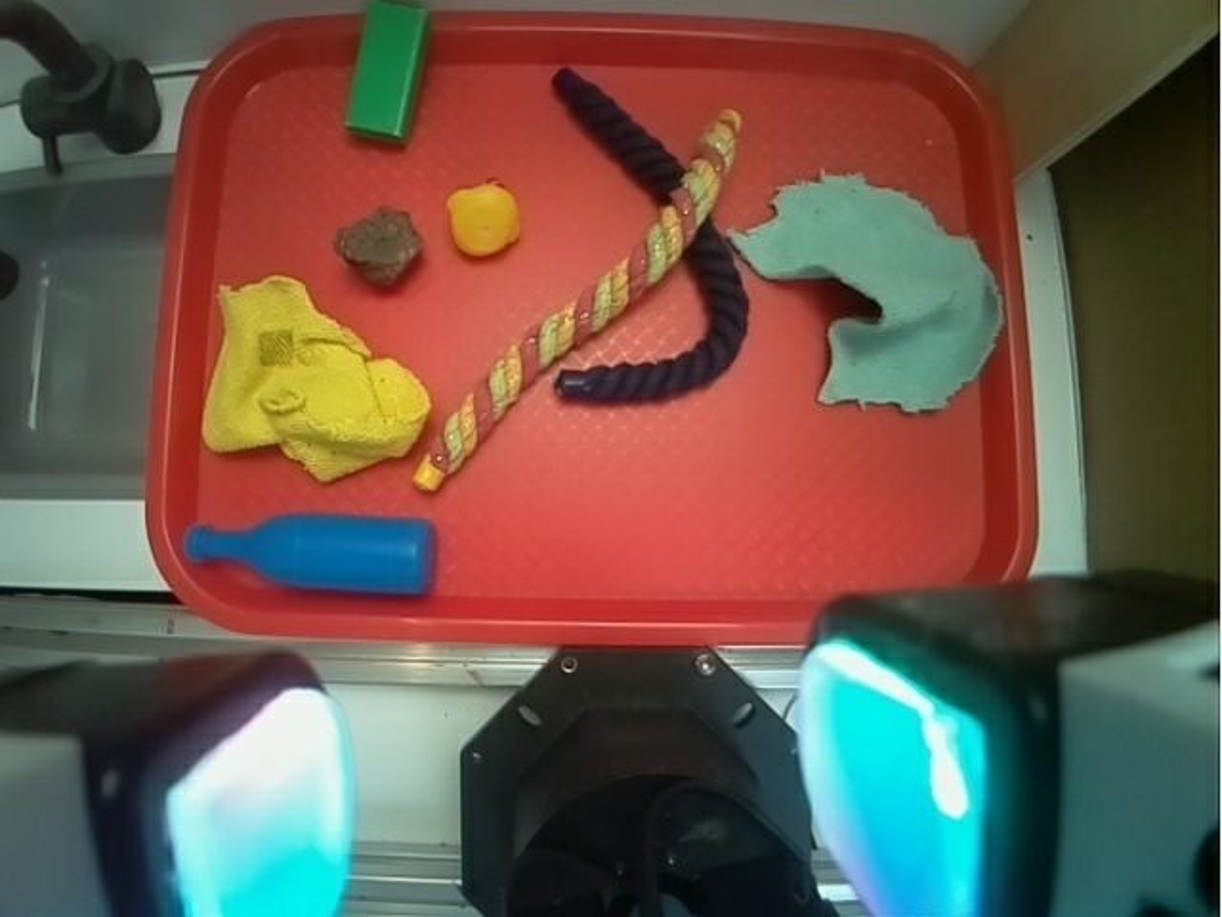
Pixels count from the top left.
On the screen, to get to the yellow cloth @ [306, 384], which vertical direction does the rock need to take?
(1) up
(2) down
(2)
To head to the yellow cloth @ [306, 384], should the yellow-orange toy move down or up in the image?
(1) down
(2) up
(1)
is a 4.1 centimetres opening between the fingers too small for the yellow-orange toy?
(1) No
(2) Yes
(1)
